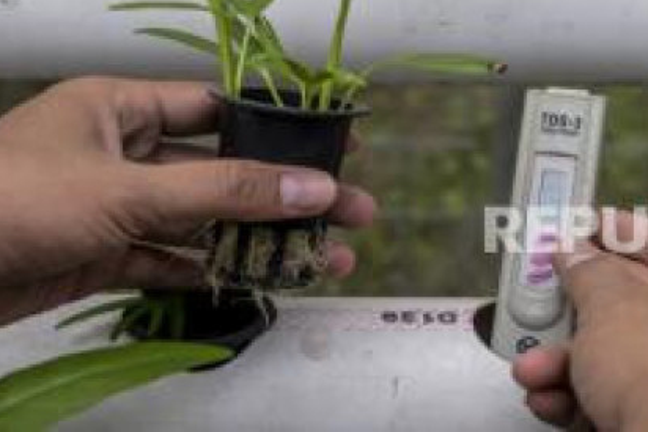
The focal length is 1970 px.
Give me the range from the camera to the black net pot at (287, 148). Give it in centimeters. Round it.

84 cm

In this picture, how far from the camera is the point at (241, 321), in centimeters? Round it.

90 cm

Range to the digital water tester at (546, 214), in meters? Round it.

0.85 m

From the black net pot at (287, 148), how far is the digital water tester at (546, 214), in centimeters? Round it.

12 cm

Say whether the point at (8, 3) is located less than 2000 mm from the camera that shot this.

Yes

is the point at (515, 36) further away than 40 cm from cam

Yes

